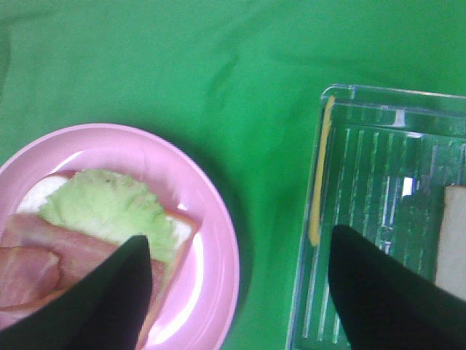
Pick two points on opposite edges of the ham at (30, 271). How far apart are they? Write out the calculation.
Actual size ≈ 3.7 cm
Endpoints: (30, 247), (30, 301)
Size in the image = 301 − 247 = 54 px
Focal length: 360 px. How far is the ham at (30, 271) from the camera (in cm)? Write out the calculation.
Distance from the camera = focal length × actual size / size in the image = 360 × 3.7 / 54 = 24.7 cm
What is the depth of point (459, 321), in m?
0.067
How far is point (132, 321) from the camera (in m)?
0.101
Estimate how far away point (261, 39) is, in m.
0.308
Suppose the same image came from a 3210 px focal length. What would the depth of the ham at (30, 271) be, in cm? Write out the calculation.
Distance from the camera = focal length × actual size / size in the image = 3210 × 3.7 / 54 = 219.9 cm
